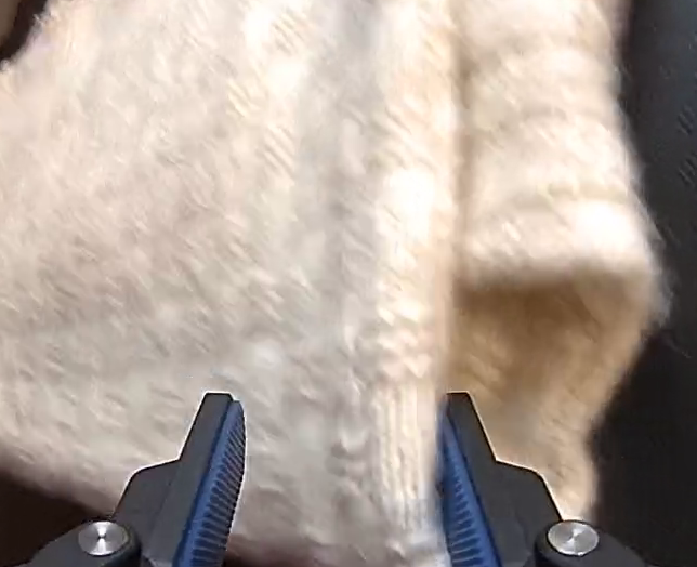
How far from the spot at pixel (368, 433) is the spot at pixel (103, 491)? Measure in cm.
11.3

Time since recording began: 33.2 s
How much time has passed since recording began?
33.2 seconds have passed since recording began.

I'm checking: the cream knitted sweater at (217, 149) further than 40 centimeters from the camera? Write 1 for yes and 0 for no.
0

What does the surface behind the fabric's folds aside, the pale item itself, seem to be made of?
It seems to be made of soft knitted yarn, perhaps wool.

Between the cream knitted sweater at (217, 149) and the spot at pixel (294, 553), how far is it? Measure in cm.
10.7

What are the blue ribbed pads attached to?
The inner sides of the gripper's jaws

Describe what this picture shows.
A gripper with two dark jaws and blue ribbed pads is positioned at a cream knitted garment, which lies against a dark background.

